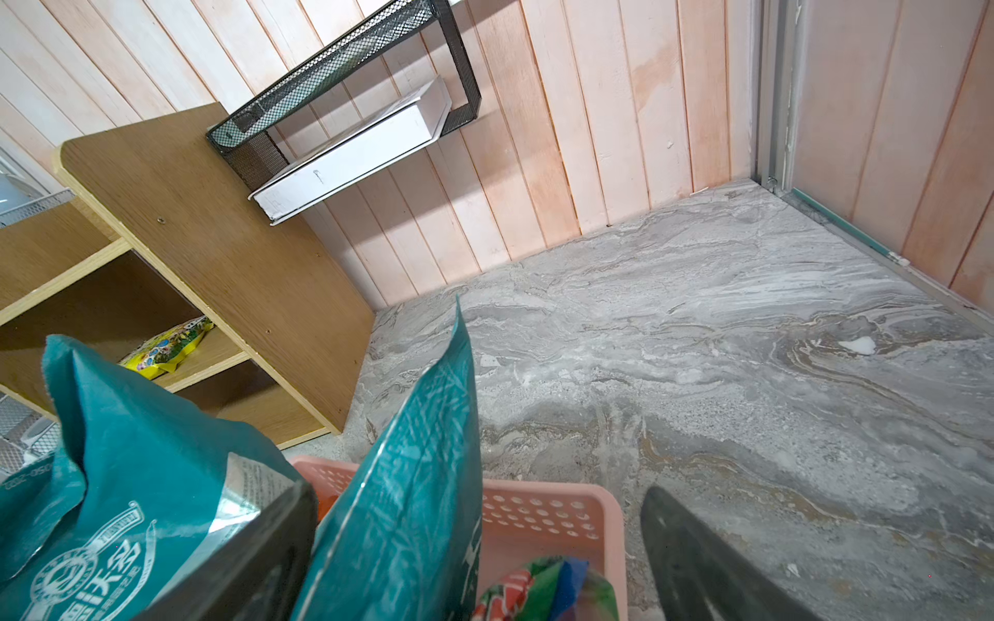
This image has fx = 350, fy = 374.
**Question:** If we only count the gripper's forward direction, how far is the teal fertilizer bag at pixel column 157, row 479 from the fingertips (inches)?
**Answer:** 2.7 in

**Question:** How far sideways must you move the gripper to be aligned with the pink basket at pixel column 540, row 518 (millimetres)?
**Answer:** 47 mm right

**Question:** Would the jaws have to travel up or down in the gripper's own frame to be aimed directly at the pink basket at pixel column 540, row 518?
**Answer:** down

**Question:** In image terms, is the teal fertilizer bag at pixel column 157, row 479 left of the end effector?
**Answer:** yes

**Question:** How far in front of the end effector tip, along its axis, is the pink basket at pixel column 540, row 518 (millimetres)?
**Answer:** 111 mm

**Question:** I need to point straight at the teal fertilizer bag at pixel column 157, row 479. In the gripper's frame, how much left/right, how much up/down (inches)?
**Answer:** 7.1 in left / 3.2 in down

